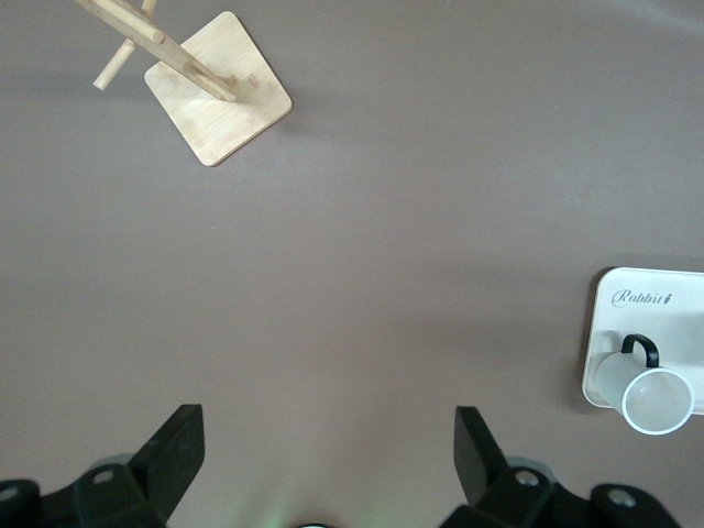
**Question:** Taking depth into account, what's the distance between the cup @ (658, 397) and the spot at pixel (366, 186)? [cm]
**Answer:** 53.8 cm

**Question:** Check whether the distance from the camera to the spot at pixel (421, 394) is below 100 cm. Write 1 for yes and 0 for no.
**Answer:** 1

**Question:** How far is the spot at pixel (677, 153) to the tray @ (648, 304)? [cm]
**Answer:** 22.3 cm

